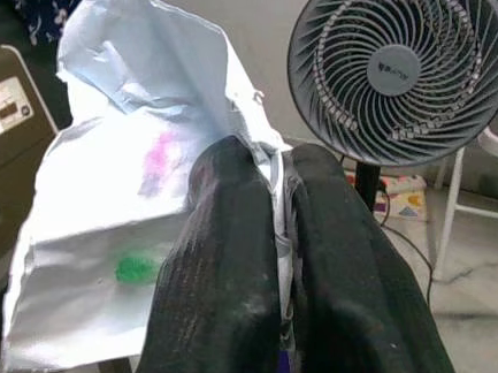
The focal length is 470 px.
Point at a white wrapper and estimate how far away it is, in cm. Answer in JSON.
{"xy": [136, 229], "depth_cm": 10.5}
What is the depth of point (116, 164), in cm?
11.9
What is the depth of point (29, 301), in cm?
10.0
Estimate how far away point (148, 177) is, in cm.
11.5
